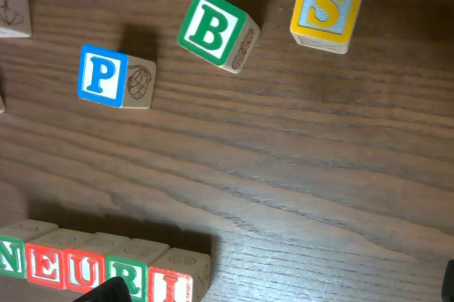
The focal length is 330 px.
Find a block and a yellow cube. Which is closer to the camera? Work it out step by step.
Block: pixel (115, 83), depth ≈ 18.2 cm
Yellow cube: pixel (323, 23), depth ≈ 15.6 cm
Compare the depths: 15.6 < 18.2
Closer: yellow cube
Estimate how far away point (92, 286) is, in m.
0.21
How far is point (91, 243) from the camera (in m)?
0.22
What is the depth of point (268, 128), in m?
0.20
